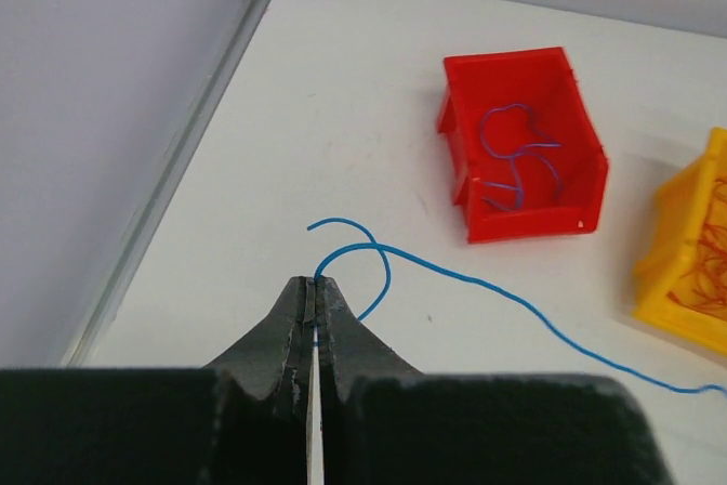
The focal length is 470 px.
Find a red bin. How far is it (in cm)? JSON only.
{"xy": [530, 165], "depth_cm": 48.3}
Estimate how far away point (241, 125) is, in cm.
55.5
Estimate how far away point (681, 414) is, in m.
0.389
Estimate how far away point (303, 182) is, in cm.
51.7
